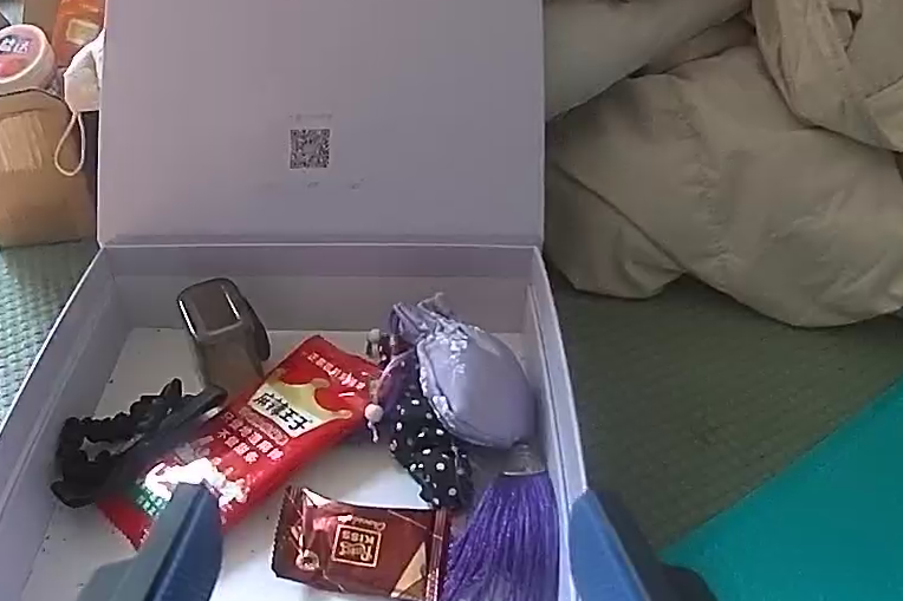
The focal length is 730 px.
> Seen from the camera, which is farther off, the black hair clip @ 99,450 or the small brown cardboard box @ 7,136?
[1] the black hair clip
[2] the small brown cardboard box
[2]
> what's the real distance the small brown cardboard box @ 7,136 to the black hair clip @ 99,450
[1] 6.2cm
[2] 11.6cm
[3] 21.7cm
[3]
> How long is the small dark brown foil sachet @ 336,547, measured along its longest visible side?
[1] 3.4cm
[2] 25.7cm
[3] 13.1cm
[4] 6.6cm
[4]
